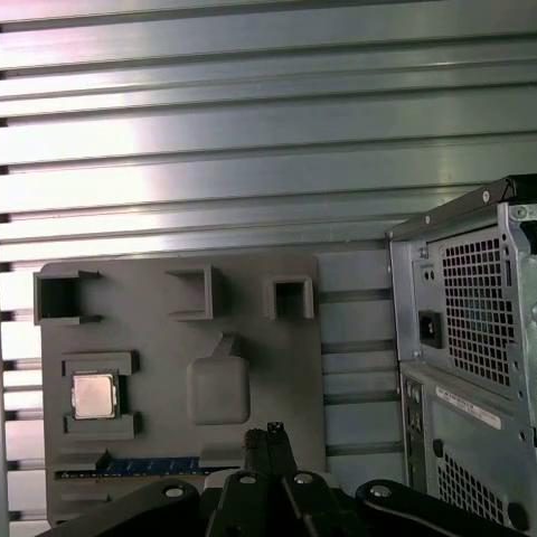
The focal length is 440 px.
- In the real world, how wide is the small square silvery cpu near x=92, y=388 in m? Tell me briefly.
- Looks like 0.03 m.
